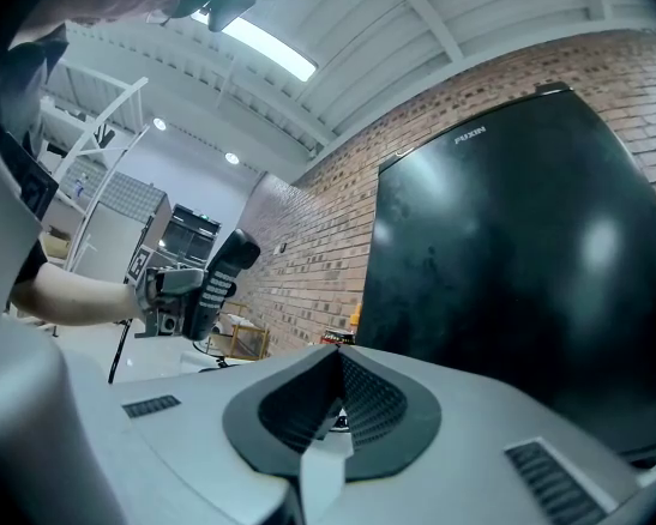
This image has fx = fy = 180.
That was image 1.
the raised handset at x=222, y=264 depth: 0.24 m
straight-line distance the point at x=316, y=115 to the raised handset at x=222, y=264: 2.26 m
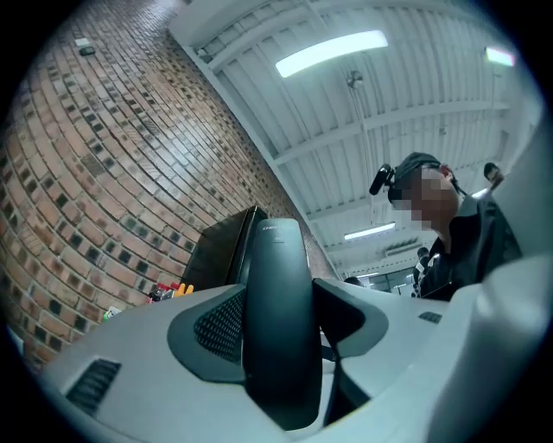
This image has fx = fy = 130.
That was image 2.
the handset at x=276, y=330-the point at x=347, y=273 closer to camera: The handset at x=276, y=330
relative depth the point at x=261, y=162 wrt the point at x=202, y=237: 0.87 m
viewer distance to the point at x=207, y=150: 0.78 m
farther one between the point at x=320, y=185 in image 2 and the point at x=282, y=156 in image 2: The point at x=320, y=185 in image 2
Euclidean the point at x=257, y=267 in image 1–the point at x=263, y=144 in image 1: 1.51 m
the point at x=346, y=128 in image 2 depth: 1.41 m
